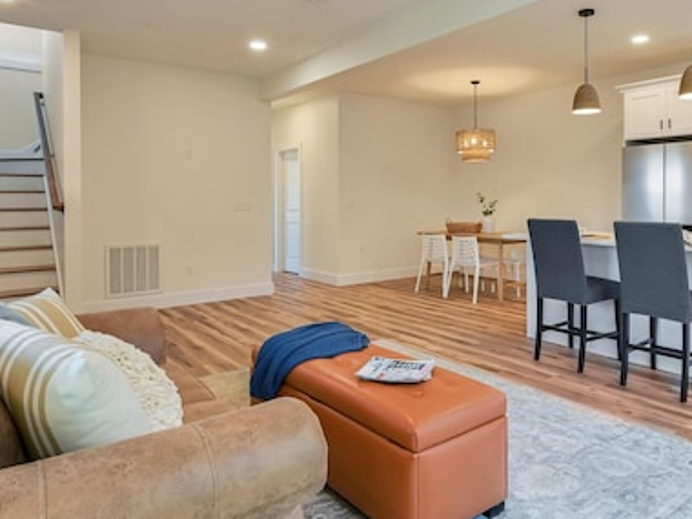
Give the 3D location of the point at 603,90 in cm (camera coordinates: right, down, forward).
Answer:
(315, -206, 601)

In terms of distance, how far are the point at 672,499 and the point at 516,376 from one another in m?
1.53

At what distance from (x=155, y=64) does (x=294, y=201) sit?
3206 mm

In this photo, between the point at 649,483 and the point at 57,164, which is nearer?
the point at 649,483

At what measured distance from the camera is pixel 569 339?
166 inches

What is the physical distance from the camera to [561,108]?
6578mm

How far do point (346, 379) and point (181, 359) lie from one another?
98.4 inches

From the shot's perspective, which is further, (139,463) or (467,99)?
(467,99)

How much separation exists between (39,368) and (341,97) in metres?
6.47

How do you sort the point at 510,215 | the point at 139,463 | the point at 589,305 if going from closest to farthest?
the point at 139,463
the point at 589,305
the point at 510,215

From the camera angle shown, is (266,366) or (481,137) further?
(481,137)

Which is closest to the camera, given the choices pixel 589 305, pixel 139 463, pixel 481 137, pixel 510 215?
pixel 139 463

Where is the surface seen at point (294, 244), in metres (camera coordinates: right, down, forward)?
(-0.79, -0.27, 8.86)

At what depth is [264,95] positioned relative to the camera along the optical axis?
266 inches

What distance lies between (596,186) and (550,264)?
9.94 ft

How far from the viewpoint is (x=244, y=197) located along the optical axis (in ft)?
22.7

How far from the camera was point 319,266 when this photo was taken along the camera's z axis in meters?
8.01

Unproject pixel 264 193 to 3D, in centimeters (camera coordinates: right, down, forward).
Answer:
(-101, -87, 705)

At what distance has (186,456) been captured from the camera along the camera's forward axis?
3.93 ft

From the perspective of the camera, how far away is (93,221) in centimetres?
606

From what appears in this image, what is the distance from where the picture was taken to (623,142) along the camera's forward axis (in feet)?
18.7

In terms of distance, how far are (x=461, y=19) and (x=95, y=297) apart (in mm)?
4751

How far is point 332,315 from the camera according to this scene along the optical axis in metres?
5.74
